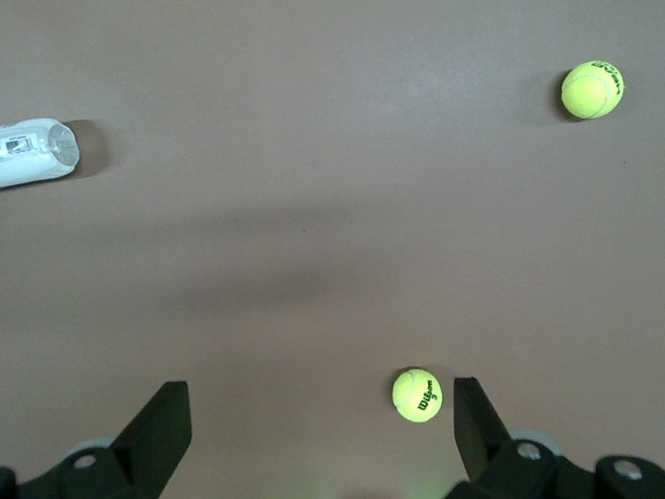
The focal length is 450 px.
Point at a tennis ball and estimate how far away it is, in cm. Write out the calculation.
Pixel: (593, 87)
Opposite edges: (593, 60), (593, 117)
Size in pixels = 117 - 60 = 57 px
Actual size ≈ 6.6 cm
Depth = focal length × actual size / size in pixels = 450 × 6.6 / 57 = 52.1 cm
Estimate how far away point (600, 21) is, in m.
0.558
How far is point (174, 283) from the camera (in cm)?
63.6
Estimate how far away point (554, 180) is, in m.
0.595
